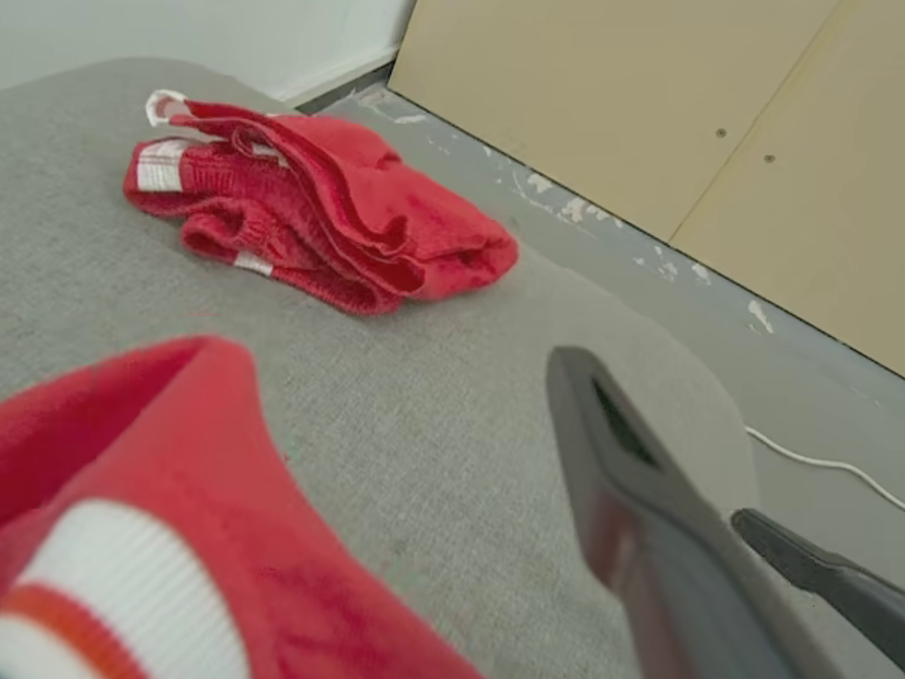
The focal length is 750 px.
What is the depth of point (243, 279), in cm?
35.8
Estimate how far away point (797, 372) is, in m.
1.240
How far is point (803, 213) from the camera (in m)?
1.216
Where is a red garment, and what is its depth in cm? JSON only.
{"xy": [303, 202], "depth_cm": 35.0}
